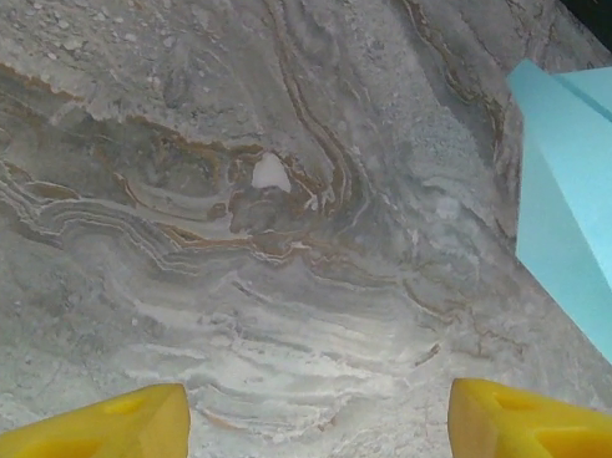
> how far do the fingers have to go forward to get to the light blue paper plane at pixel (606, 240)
150 mm.
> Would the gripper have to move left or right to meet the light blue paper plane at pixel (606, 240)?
For the light blue paper plane at pixel (606, 240), it's right.
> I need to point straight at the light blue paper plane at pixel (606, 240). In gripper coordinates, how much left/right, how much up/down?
The alignment correction needed for the light blue paper plane at pixel (606, 240) in the gripper's frame is 147 mm right and 42 mm down.
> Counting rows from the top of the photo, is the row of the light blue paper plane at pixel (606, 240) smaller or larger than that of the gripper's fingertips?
The row number is smaller for the light blue paper plane at pixel (606, 240).
